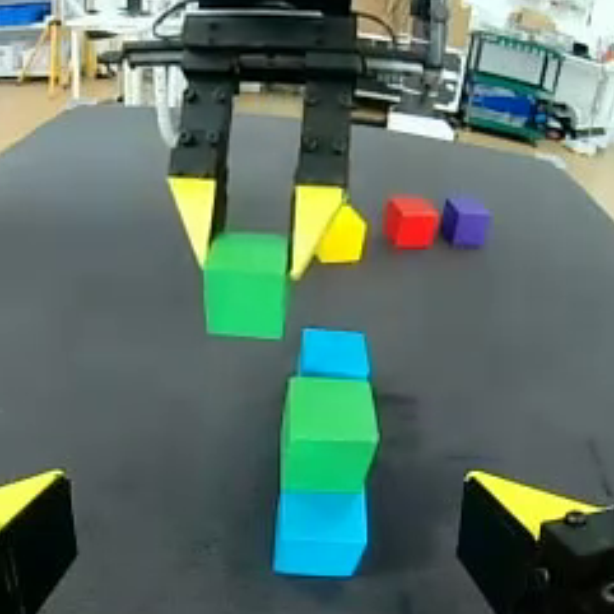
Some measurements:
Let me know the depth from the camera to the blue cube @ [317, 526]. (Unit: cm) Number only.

17

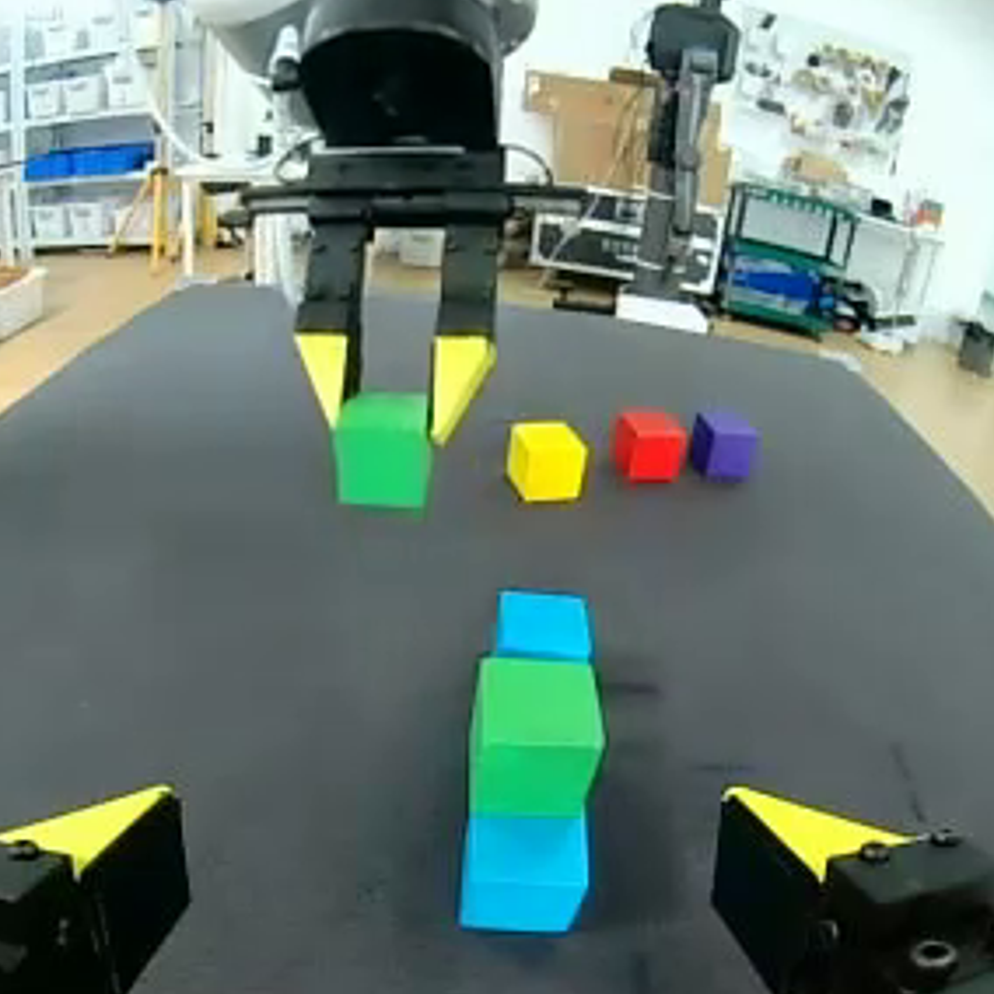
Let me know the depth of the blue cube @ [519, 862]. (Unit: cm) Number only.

17

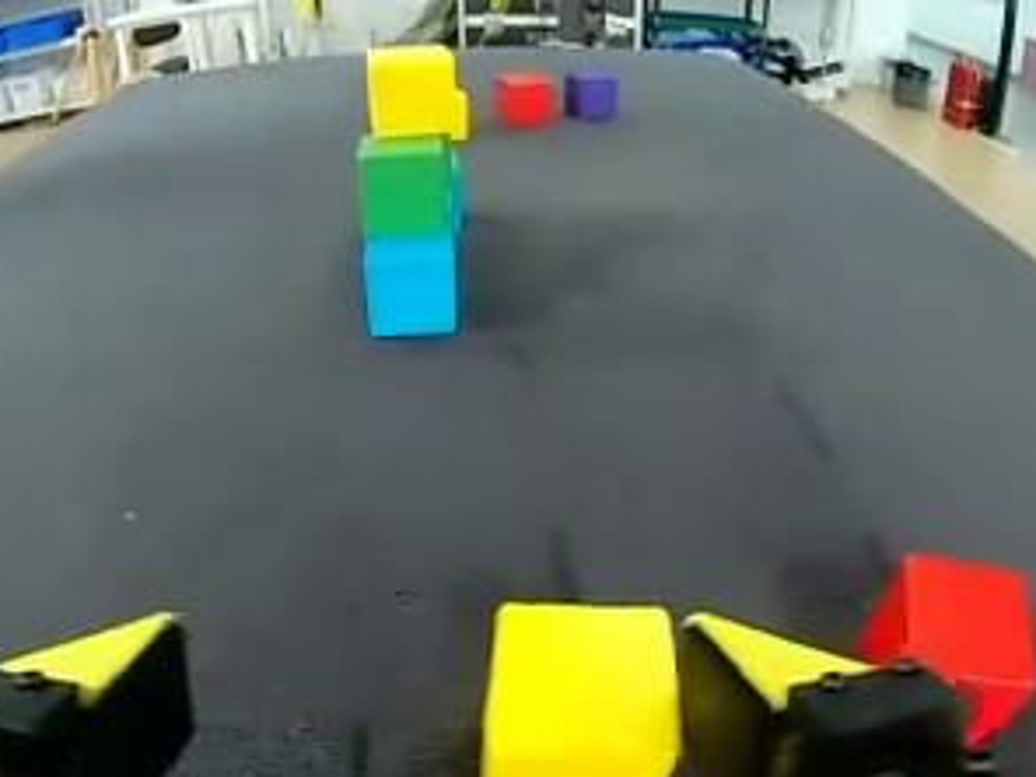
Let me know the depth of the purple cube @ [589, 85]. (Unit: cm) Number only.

49

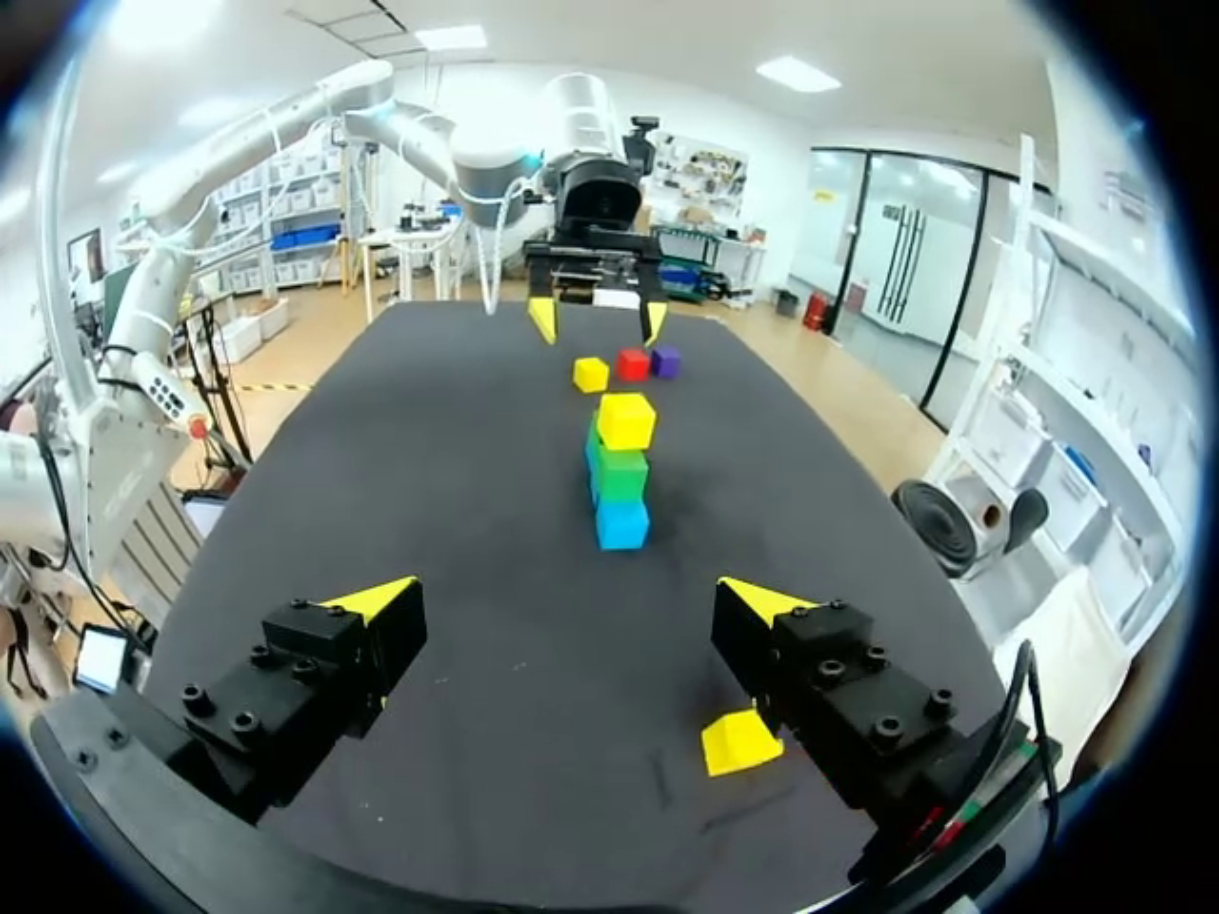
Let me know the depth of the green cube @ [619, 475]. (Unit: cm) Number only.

27

